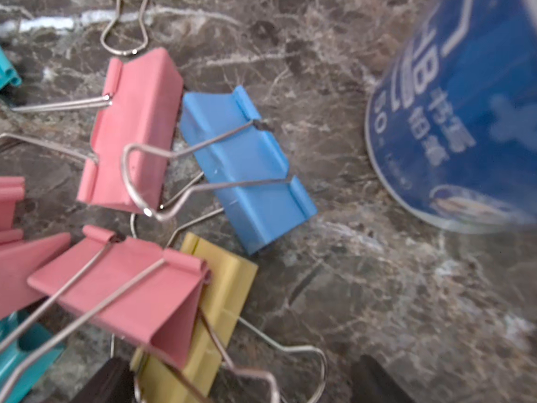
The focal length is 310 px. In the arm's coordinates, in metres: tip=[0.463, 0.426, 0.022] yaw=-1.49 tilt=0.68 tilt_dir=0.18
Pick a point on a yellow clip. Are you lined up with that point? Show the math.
Yellow clip: pixel (199, 333)
Spot straight below the gripper: (240, 366)
Gap right in the image ≈ -0.011 m
Gap up in the image ≈ 0.012 m
Image right, in the arm's axes = (cos(yaw), sin(yaw)) = (cos(-1.49), sin(-1.49)) = (0.081, -0.997)
Image up, in the arm's axes = (-sin(yaw), cos(yaw)) = (0.997, 0.081)
Move = gap right · image right + gap up · image up = -0.011 · (0.081, -0.997) + 0.012 · (0.997, 0.081) = (0.011, 0.012) m
New position = tip + move = (0.463, 0.426) + (0.011, 0.012) = (0.474, 0.438) m
Distance to move = √(0.011² + 0.012²) = 0.016 m
Lined up (within 0.02 m)? 0.016 < 0.02, so yes
